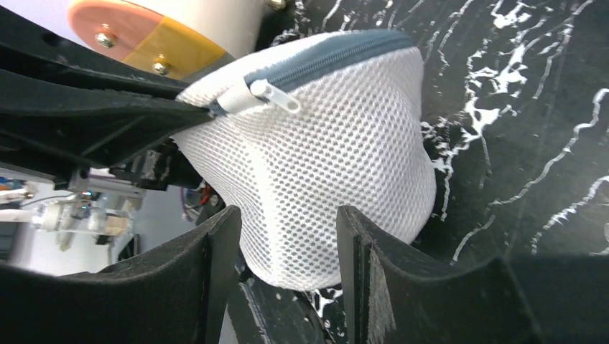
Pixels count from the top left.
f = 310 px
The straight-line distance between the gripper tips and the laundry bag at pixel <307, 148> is 0.037 m.
